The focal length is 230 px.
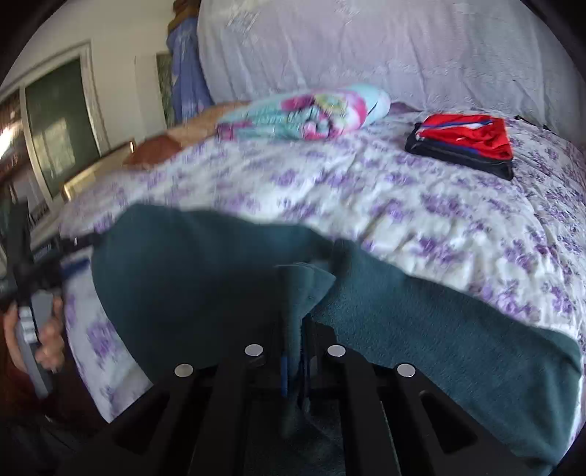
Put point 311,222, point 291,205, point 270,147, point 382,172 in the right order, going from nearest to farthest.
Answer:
point 311,222 < point 291,205 < point 382,172 < point 270,147

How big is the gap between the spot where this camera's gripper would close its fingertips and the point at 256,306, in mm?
34

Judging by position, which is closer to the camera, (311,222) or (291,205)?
(311,222)

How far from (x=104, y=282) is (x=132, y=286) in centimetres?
3.8

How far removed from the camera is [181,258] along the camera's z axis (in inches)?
7.15

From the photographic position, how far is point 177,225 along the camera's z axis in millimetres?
208

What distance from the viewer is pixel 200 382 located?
0.202 feet

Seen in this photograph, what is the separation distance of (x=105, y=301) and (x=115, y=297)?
0.015m

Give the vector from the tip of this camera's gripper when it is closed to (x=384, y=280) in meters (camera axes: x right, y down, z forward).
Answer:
(0.059, -0.016, 0.012)

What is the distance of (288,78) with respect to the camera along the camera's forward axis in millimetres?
749

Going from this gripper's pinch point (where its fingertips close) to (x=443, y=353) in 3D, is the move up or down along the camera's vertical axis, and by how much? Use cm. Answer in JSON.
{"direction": "down", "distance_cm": 2.3}

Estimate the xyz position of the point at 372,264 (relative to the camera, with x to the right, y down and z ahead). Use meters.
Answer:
(0.055, 0.011, 0.152)

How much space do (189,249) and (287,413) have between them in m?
0.157

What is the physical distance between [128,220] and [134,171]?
0.579 meters

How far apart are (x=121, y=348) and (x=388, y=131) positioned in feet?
2.291

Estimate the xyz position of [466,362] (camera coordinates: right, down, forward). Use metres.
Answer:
(0.101, 0.066, 0.091)

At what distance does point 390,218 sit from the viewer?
0.729 feet

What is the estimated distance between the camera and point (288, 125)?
1.591 feet

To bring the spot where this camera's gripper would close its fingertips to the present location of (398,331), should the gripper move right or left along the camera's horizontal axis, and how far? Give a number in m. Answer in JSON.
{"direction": "right", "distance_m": 0.059}

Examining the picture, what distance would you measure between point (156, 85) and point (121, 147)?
1.825 ft

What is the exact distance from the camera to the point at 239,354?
7.0cm

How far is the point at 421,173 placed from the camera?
0.305 m

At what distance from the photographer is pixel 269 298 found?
153 mm

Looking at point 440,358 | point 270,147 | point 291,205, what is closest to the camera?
point 440,358

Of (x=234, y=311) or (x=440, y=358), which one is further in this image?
(x=234, y=311)

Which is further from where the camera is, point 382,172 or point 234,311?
point 382,172

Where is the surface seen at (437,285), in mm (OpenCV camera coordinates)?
(102, 26, 135)
